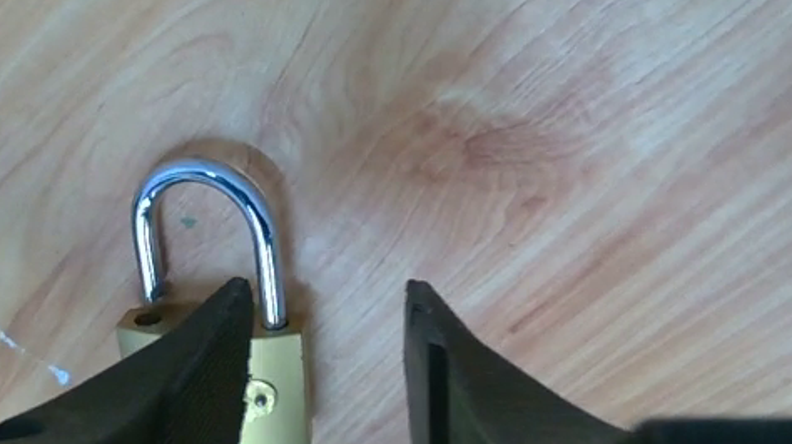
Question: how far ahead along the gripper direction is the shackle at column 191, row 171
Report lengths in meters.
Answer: Approximately 0.036 meters.

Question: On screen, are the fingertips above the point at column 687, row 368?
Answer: Yes.

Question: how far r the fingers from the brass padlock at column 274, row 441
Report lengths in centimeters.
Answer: Around 5.9 centimeters to the brass padlock at column 274, row 441.

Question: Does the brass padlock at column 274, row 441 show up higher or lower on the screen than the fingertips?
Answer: The brass padlock at column 274, row 441 is lower in the picture.

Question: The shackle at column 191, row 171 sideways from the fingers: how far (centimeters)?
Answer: 3.5 centimeters to the left, roughly.

